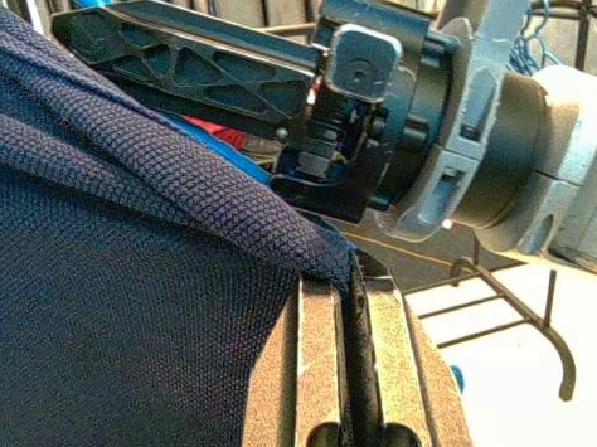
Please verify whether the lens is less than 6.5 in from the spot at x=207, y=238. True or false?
True.
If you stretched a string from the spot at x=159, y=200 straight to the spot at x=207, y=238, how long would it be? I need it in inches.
Around 0.5 in.
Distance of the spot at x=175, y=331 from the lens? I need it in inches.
Around 4.2 in.
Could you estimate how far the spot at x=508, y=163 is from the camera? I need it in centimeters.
Around 13.4 cm.
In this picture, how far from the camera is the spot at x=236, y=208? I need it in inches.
Around 3.5 in.
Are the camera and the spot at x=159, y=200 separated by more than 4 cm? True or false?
True.
